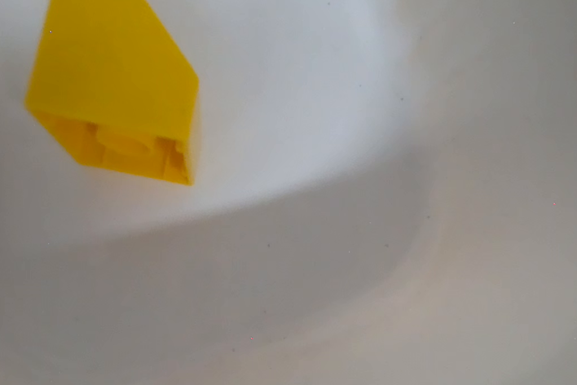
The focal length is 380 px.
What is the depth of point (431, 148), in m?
0.109
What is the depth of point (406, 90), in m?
0.112
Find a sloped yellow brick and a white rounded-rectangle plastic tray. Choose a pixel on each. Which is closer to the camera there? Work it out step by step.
Sloped yellow brick: pixel (115, 71), depth ≈ 7.4 cm
White rounded-rectangle plastic tray: pixel (301, 328), depth ≈ 10.3 cm
Compare the depths: 7.4 < 10.3
Closer: sloped yellow brick
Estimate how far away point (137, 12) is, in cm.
7.6
